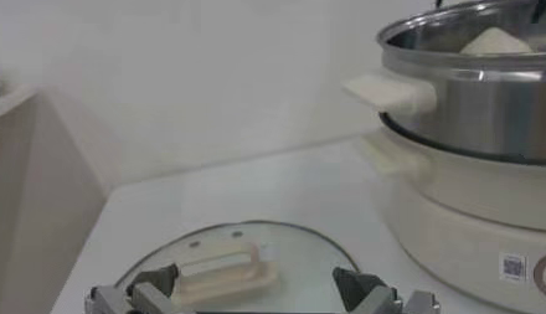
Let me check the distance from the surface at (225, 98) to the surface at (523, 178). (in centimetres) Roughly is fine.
I'd say 48 cm.
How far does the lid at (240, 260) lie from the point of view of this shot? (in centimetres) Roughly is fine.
It's roughly 39 cm from the lens.
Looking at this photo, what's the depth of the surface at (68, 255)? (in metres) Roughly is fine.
I'd say 0.77 m.
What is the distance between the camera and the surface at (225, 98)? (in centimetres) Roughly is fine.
The camera is 69 cm from the surface at (225, 98).
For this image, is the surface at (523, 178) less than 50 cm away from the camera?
yes
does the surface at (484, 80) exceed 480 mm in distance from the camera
no
